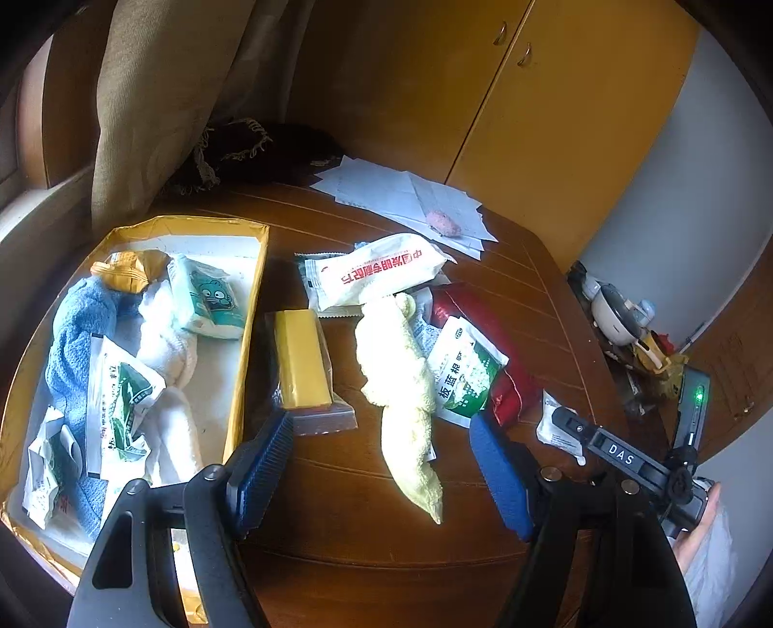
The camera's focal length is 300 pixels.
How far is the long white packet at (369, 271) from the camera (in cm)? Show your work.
True span ≈ 11.3 cm
Edges: (314, 289), (439, 249)
Apparent span = √((439 − 314)² + (289 − 249)²) = 131 px
Distance from the camera = focal length × true span ÷ apparent span = 300 × 11.3 ÷ 131 = 25.9 cm
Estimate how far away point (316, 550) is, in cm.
14.3
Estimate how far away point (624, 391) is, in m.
1.26
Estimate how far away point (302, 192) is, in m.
0.41
